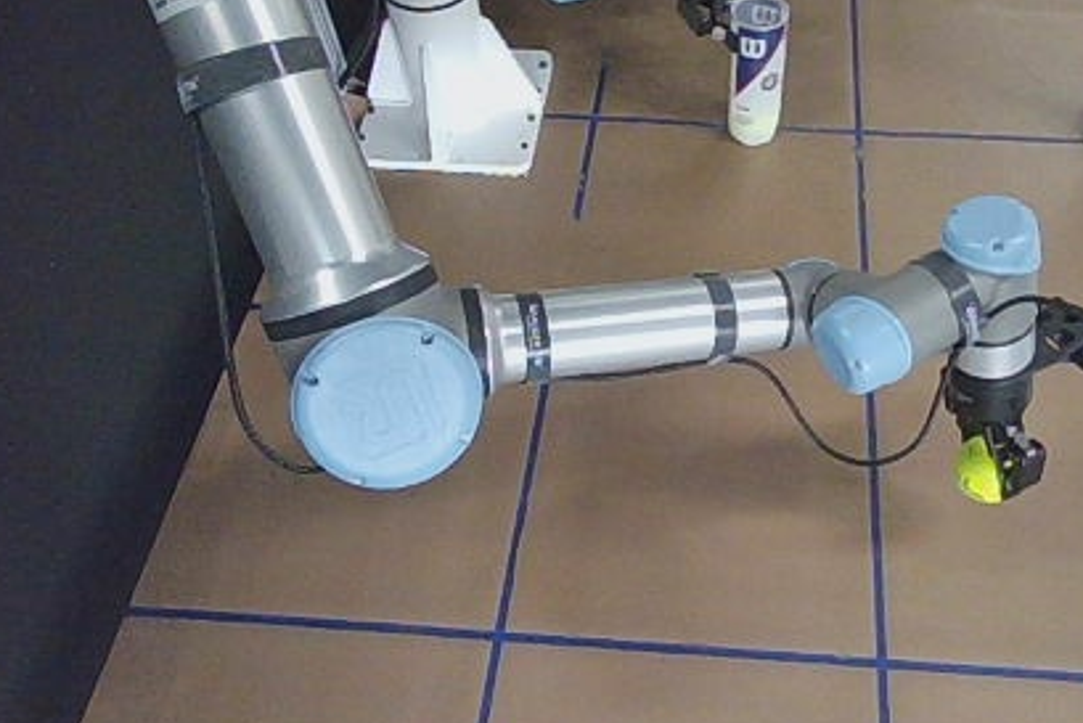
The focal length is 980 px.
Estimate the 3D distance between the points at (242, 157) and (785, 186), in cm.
91.6
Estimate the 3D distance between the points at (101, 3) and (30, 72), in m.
0.149
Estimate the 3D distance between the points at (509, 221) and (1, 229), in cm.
60.3
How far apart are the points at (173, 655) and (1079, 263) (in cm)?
118.9
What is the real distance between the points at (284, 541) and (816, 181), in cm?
84.8
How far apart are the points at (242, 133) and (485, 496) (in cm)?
60.7
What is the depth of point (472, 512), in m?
1.102
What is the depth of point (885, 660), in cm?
100.9
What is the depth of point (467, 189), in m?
1.397
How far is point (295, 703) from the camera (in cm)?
98.4
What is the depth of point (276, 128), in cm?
58.4
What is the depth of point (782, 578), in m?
1.060
